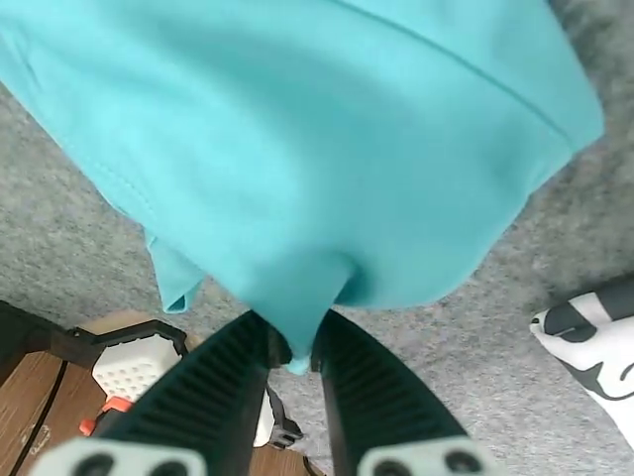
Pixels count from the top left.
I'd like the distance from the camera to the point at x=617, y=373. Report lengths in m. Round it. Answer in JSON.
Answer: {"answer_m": 0.15}
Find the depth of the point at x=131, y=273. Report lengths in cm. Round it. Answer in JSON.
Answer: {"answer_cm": 21}
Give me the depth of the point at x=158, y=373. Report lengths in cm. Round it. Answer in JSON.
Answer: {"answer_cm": 23}
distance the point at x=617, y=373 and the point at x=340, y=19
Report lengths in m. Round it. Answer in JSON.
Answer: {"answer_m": 0.15}
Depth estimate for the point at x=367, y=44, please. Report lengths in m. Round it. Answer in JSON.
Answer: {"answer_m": 0.10}
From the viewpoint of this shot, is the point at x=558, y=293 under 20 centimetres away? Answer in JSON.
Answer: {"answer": true}
